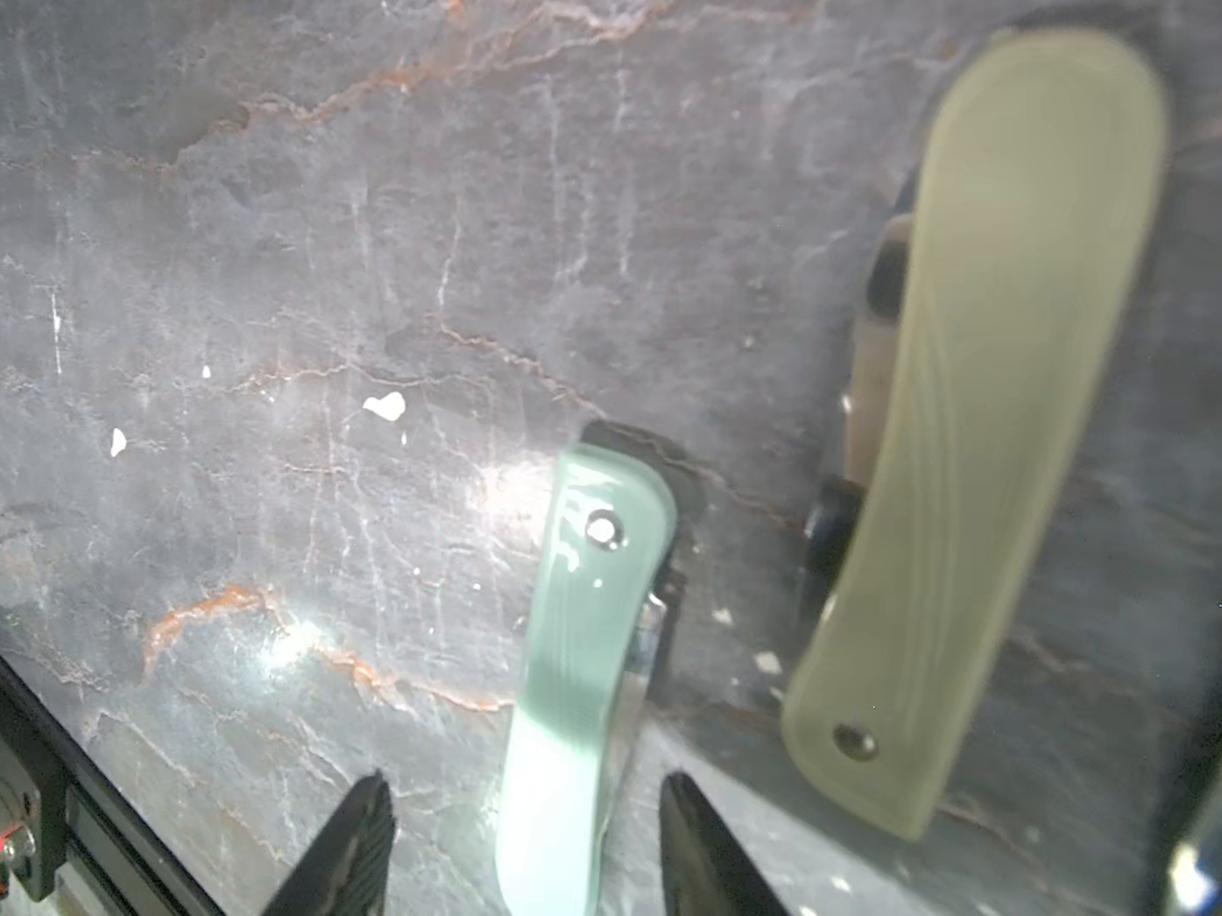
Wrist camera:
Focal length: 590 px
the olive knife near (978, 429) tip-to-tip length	10.4 cm
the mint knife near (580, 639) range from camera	10.8 cm
